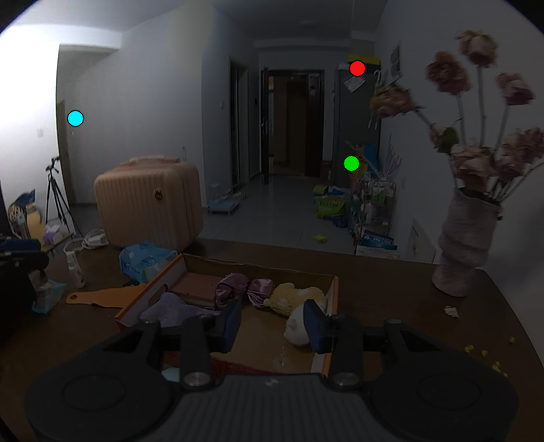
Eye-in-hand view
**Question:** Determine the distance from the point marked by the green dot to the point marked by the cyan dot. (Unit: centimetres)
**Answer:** The actual distance between the point marked by the green dot and the point marked by the cyan dot is close to 411 cm.

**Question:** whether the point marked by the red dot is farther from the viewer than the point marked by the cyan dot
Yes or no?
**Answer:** No.

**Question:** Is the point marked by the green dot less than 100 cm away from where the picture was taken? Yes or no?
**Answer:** No.

